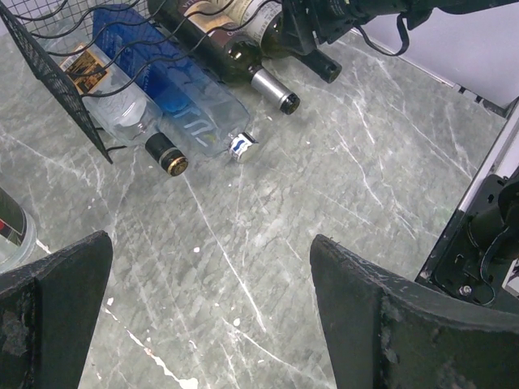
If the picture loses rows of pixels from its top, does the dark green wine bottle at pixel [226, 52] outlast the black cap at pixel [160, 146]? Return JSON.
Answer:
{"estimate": "no"}
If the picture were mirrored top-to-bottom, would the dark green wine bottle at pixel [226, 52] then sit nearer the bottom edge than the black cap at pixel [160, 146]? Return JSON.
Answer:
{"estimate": "yes"}
